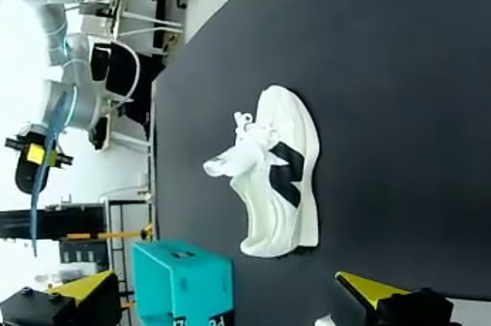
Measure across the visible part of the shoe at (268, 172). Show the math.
Actual size ≈ 17.2 cm
Edge pixels: (206, 172), (312, 172)
Size in pixels = 312 - 206 = 106 px
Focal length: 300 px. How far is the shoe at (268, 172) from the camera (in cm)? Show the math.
Distance from the camera = focal length · actual size / size in pixels = 300 · 17.2 / 106 = 48.7 cm
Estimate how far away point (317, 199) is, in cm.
47.7
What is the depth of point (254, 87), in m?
0.64
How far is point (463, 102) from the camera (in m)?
0.27
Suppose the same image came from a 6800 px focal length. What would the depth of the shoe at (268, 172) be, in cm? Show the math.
Distance from the camera = focal length · actual size / size in pixels = 6800 · 17.2 / 106 = 1103.4 cm
